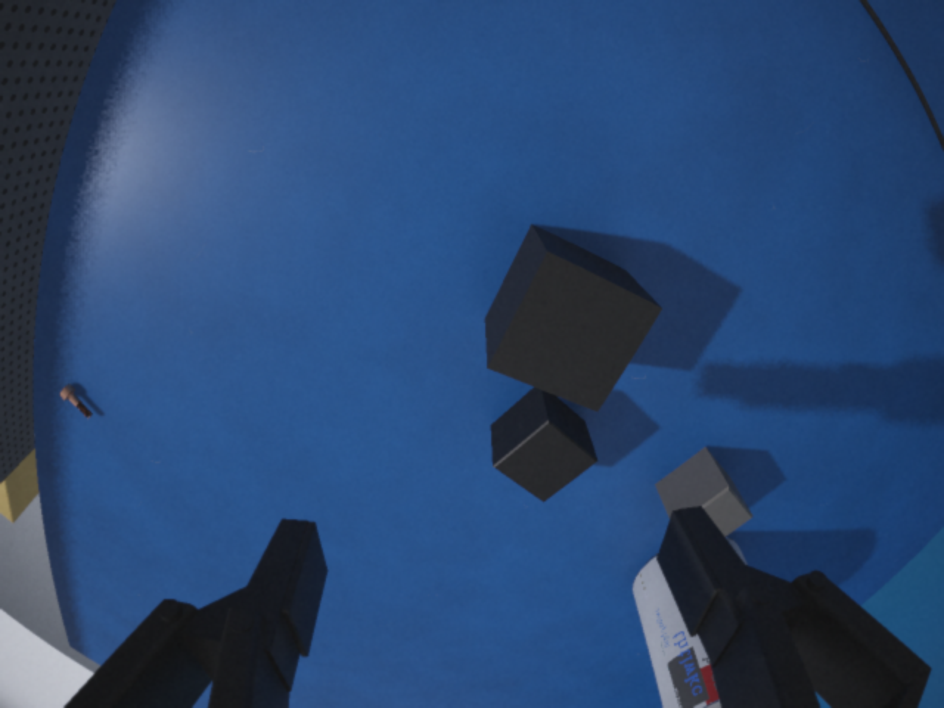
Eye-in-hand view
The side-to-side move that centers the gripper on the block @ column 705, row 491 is 10.8 centimeters to the right.
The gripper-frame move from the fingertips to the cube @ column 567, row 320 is 2.7 centimeters to the right, 3.1 centimeters up and 6.3 centimeters forward.
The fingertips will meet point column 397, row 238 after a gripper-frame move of 3.0 centimeters to the left, 4.9 centimeters up and 10.8 centimeters forward.
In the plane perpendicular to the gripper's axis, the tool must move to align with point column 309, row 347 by 7.1 centimeters to the left and 0.3 centimeters up.
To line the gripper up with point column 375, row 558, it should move 5.7 centimeters to the left and 13.3 centimeters down.
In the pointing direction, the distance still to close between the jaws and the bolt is 11.5 centimeters.
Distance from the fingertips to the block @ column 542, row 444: 8.6 centimeters.
